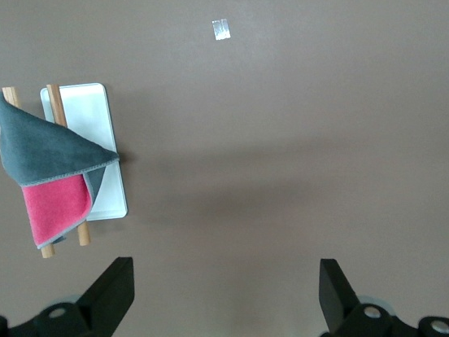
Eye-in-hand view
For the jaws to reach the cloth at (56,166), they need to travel 255 mm to the left, 9 mm up and 270 mm forward.
